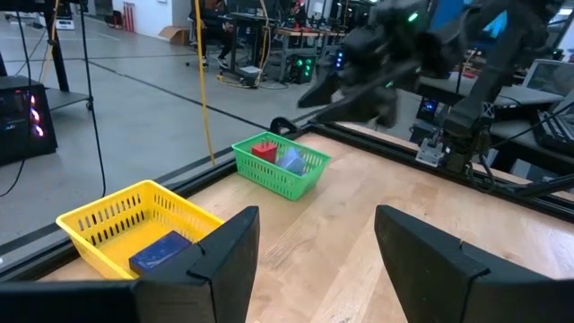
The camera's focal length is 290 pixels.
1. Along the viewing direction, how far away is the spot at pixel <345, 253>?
Approx. 1.3 ft
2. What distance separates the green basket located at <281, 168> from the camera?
Approx. 1.6 ft
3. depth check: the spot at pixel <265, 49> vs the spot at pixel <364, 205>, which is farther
The spot at pixel <265, 49>
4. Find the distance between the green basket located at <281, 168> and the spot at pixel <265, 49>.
Approx. 14.5 ft
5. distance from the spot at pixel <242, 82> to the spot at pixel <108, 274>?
Approx. 14.7 ft
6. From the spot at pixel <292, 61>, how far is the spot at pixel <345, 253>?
Approx. 15.7 ft
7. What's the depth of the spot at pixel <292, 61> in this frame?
Approx. 15.8 ft
